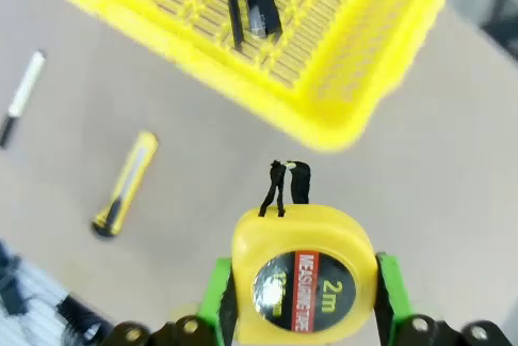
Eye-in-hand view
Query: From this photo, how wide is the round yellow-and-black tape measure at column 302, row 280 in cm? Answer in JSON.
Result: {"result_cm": 4.9}
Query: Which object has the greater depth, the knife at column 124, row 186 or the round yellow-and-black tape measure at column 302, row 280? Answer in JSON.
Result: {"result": "knife"}
